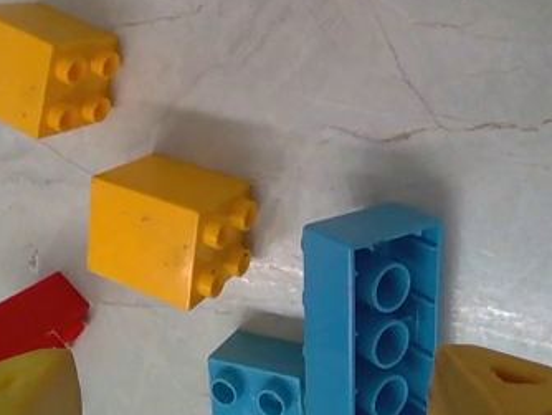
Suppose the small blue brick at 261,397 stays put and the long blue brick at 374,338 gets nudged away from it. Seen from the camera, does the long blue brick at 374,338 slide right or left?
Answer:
right
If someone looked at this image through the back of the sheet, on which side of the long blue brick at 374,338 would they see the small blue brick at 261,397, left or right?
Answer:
right
